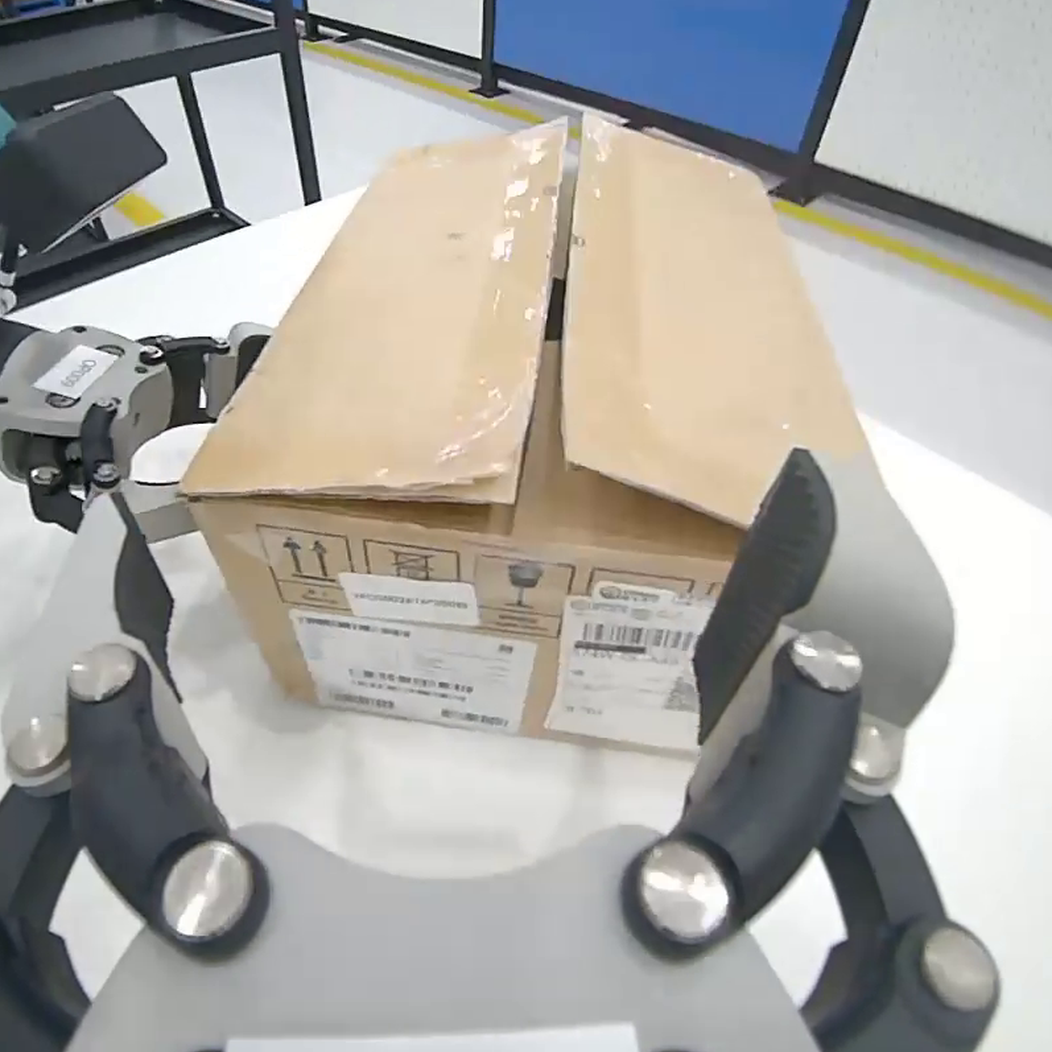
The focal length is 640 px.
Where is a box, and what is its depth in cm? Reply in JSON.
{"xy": [473, 499], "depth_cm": 20.0}
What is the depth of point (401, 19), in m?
2.919
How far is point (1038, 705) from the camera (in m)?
0.322
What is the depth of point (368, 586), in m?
0.241
